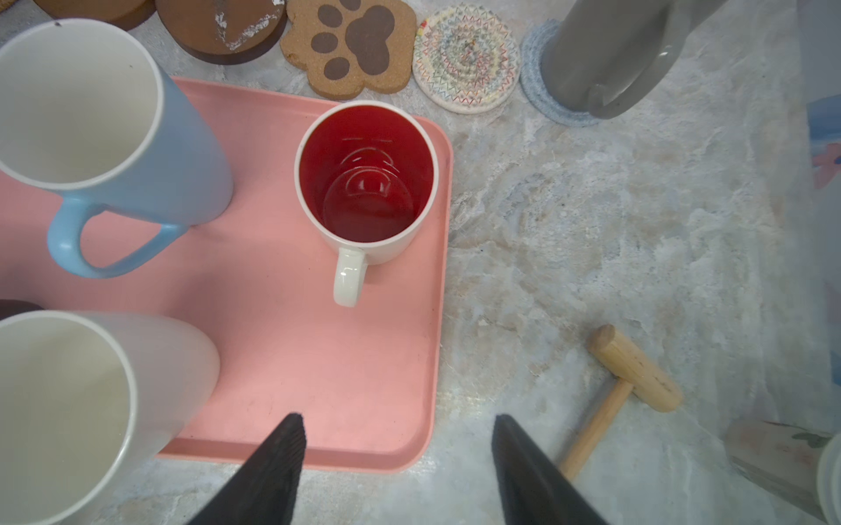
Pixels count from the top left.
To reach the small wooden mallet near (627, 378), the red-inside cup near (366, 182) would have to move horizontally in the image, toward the right.
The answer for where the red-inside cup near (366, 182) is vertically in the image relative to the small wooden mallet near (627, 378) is up.
